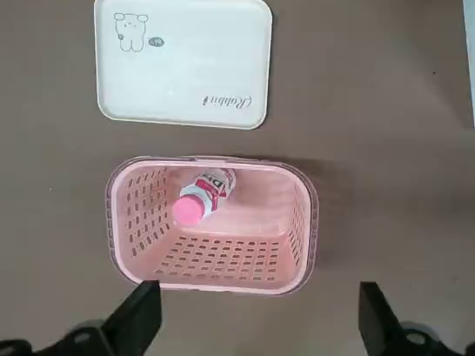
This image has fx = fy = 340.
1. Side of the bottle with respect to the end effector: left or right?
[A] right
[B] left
[B] left
